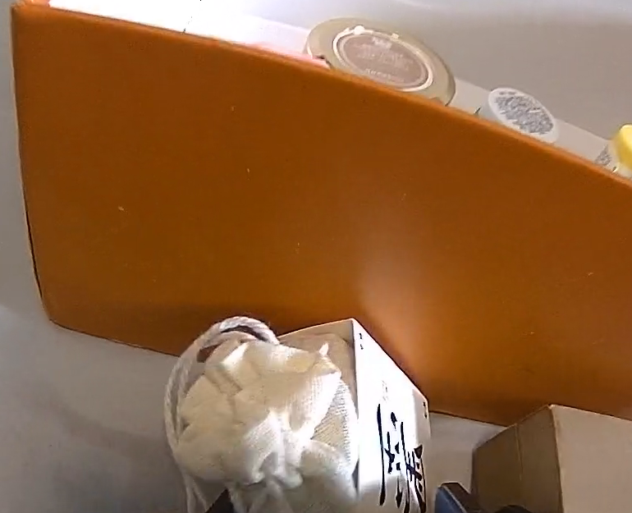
If I'm looking through this camera, how far away is the smaller round lid at column 524, row 110 (cm)? Format: JSON -> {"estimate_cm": 27.1}
In the actual world, the smaller round lid at column 524, row 110 is how far from the white box at column 392, row 461 (cm)? Format: JSON -> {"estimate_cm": 19.8}
Let me check the distance from the cloth pouch at column 267, row 428 to the round tin at column 379, row 54. [cm] Format: JSON -> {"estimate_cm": 20.8}
i need the depth for the round tin at column 379, row 54
[cm] Format: JSON -> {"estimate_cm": 27.5}
what is distance of the orange box at column 267, row 199 to the camera
[cm] Format: JSON -> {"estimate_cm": 13.1}
Tell me the distance between the point at column 231, row 245 and the orange box at column 267, row 199. [cm] Format: JSON -> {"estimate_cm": 1.8}
How far apart, point to point, are the point at column 500, row 324 and the point at column 401, row 124 (cm)? Format: JSON -> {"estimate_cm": 6.9}
